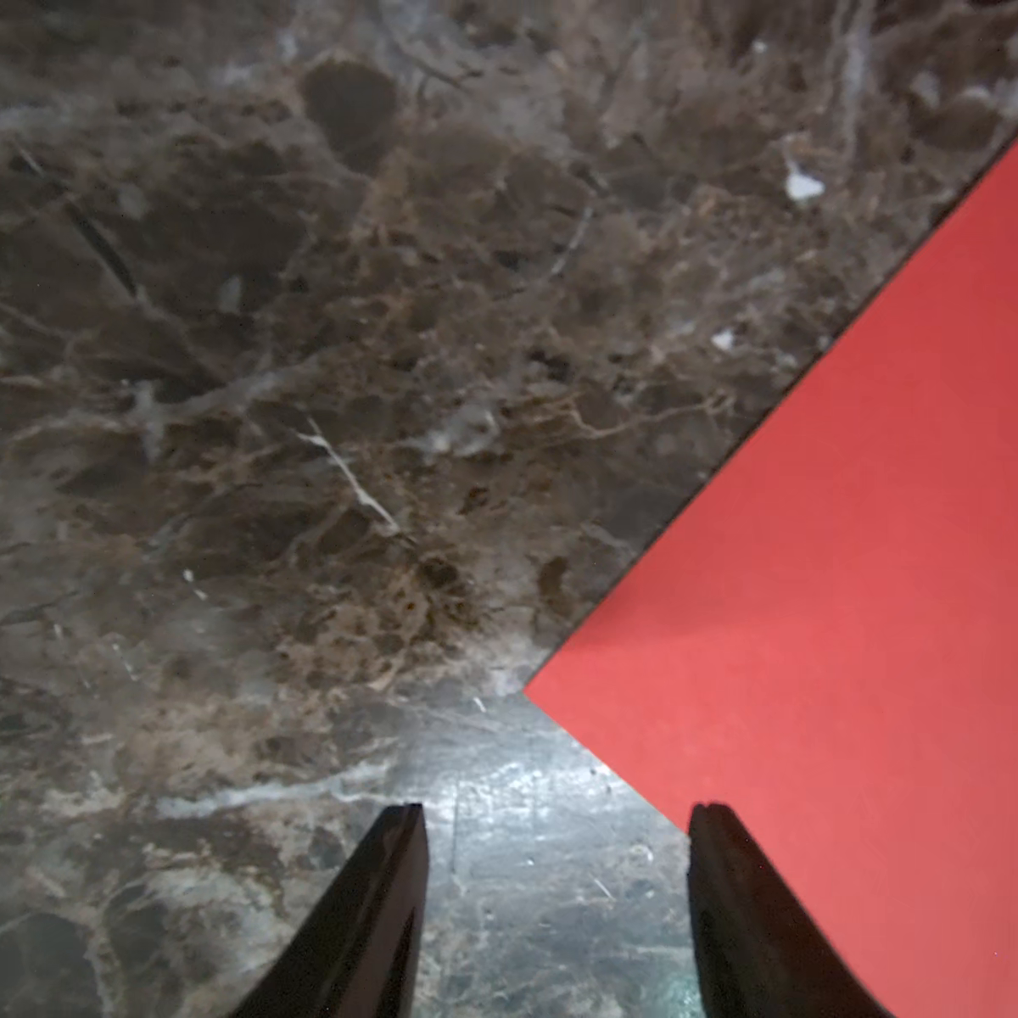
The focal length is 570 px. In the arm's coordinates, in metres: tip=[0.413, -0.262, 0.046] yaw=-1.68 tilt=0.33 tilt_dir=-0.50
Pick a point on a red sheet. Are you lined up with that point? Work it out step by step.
Red sheet: pixel (994, 634)
Spot straight below the gripper: (538, 733)
Error right in the picture: about 0.108 m
Error up in the picture: about 0.016 m
Picture right, in the arm's axes = (cos(yaw), sin(yaw)) = (cos(-1.68), sin(-1.68)) = (-0.109, -0.994)
Picture up, in the arm's axes = (-sin(yaw), cos(yaw)) = (0.994, -0.109)
Move = error right * picture right + error up * picture up = 0.108 * (-0.109, -0.994) + 0.016 * (0.994, -0.109) = (0.004, -0.109) m
New position = tip + move = (0.413, -0.262) + (0.004, -0.109) = (0.417, -0.371) m
Length of the move = sqrt(0.004^2 + (-0.109)^2) = 0.109 m
Lined up (within 0.02 m)? 0.109 >= 0.02, so no
